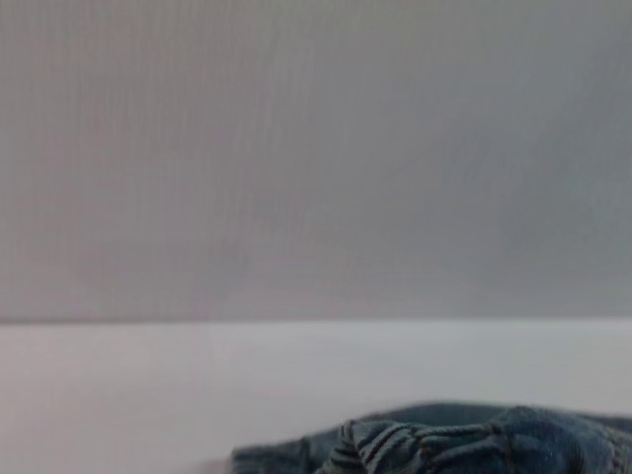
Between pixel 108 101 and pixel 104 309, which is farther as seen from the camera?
pixel 104 309

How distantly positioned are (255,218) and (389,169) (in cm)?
9.7

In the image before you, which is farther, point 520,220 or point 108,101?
point 520,220

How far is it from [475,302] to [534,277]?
51 millimetres

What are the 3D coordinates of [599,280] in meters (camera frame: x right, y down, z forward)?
(0.243, 0.035, 0.509)

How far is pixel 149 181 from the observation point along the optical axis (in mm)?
377

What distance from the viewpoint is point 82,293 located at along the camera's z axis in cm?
42.8

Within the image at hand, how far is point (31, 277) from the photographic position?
0.411m

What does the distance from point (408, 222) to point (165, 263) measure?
0.176m

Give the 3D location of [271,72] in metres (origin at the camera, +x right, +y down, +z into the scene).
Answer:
(-0.022, -0.095, 0.344)

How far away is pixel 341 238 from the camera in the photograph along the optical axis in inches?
17.15

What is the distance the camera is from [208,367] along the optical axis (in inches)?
16.84

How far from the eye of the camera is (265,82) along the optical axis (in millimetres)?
347

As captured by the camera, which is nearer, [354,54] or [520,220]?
[354,54]

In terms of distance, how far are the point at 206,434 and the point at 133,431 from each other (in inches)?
1.76

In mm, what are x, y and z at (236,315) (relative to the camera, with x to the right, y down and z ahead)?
(-57, 59, 469)

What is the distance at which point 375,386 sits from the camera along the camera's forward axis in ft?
1.448

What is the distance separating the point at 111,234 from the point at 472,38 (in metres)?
0.257

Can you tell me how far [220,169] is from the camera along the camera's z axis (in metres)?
0.380

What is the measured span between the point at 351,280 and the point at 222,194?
131 mm

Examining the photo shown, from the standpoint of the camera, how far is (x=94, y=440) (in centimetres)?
36.6
